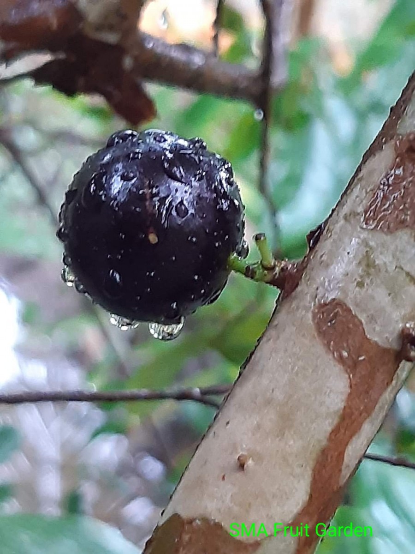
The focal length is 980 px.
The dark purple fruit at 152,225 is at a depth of 12 cm.
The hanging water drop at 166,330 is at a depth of 13 cm.
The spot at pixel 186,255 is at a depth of 12 cm.
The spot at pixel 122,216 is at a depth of 12 cm.
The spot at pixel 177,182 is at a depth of 12 cm.
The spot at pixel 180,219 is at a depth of 12 cm.
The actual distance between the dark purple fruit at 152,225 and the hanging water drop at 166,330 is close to 2 cm.
